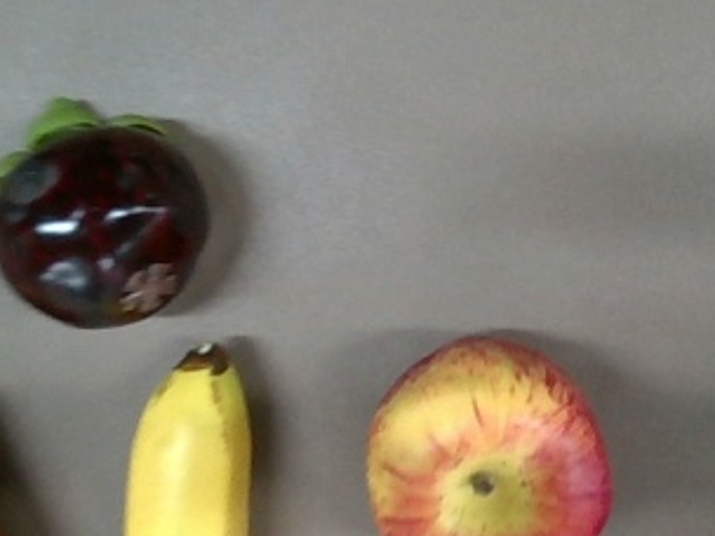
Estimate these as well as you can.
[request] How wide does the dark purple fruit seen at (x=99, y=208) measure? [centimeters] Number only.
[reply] 5.7
